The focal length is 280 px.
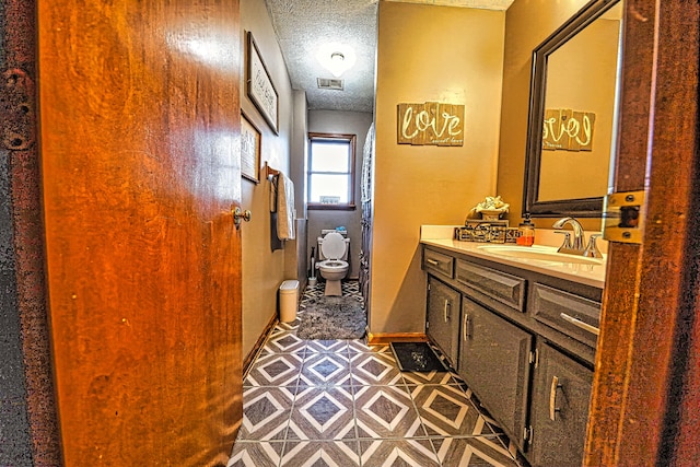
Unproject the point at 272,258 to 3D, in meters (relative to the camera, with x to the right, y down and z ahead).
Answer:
(-0.68, 0.22, 2.45)

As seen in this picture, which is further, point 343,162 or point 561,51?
point 343,162

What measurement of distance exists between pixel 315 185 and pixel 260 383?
3021mm

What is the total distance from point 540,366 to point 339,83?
324cm

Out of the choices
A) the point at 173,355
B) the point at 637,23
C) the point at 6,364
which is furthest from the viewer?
the point at 173,355

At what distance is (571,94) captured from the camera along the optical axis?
5.05 feet

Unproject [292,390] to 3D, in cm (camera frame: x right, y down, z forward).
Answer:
(-32, 88, 156)

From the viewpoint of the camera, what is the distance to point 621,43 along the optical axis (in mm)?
328

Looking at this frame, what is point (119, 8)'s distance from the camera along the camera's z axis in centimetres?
49

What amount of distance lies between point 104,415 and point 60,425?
8 cm

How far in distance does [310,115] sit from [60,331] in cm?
406

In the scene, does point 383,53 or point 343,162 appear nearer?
point 383,53

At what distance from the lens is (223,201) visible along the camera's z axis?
3.21 ft

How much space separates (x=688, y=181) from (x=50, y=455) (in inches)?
34.2

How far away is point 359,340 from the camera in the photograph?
221 centimetres

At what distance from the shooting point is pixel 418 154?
2.10m

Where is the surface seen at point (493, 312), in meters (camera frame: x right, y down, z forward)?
(0.64, 0.35, 1.23)

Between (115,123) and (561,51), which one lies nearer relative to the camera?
(115,123)

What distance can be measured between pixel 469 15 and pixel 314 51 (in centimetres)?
135

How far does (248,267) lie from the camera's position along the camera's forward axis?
176 centimetres

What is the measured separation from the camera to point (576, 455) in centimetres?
80

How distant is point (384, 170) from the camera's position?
2.10 m

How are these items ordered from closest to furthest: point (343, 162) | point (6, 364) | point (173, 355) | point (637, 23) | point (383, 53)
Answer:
point (637, 23) → point (6, 364) → point (173, 355) → point (383, 53) → point (343, 162)
